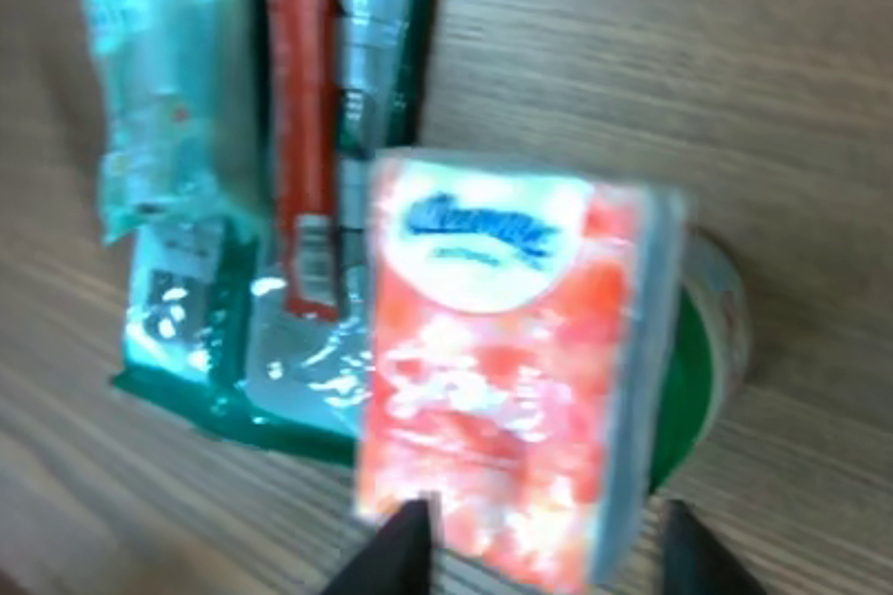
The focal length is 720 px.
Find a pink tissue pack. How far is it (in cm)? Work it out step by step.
Position in the image: (509, 374)
Opposite edges: (476, 559), (538, 171)
Apparent size = √((538 − 476)² + (559 − 171)²) = 393 px
Real size ≈ 7.0 cm
Distance = focal length × real size / apparent size = 720 × 7.0 / 393 = 12.8 cm
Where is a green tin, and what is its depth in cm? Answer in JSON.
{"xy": [705, 345], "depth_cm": 15.4}
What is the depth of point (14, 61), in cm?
35.4
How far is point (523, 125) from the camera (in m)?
0.239
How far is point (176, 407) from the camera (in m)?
0.304
